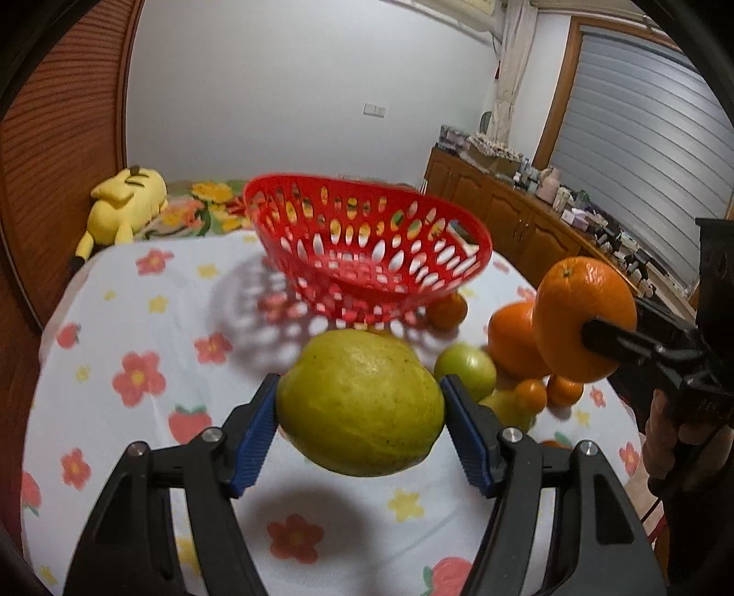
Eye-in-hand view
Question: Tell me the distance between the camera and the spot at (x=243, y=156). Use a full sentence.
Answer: The depth of the spot at (x=243, y=156) is 172.5cm.

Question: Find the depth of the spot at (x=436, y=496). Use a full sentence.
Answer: Seen from the camera, the spot at (x=436, y=496) lies at a depth of 16.4cm.

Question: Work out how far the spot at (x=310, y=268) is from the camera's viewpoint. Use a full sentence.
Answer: The distance from the camera to the spot at (x=310, y=268) comes out to 18.8cm.

